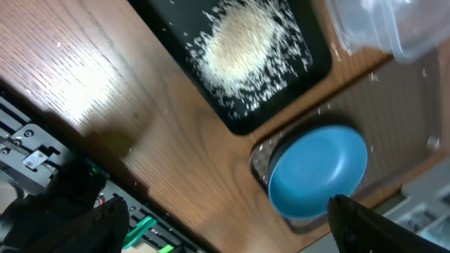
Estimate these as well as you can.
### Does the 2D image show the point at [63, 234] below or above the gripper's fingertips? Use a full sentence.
In the 2D image, the point at [63, 234] is below the gripper's fingertips.

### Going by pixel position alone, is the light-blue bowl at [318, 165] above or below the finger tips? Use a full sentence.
The light-blue bowl at [318, 165] appears above the finger tips in the image.

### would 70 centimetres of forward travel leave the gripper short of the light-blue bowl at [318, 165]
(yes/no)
no

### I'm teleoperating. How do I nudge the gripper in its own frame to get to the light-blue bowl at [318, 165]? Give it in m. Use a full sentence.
In the end effector's own frame, reaching the light-blue bowl at [318, 165] takes a move of 0.187 metres right, 0.204 metres down and 0.315 metres forward.

